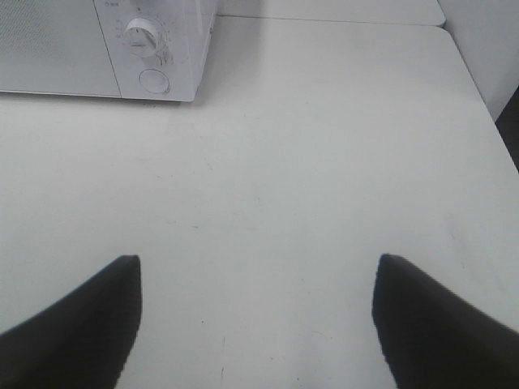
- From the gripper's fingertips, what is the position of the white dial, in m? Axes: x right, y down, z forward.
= [-0.122, -0.180, 0.311]
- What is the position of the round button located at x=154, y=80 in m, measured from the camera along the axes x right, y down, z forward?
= [-0.128, -0.120, 0.494]
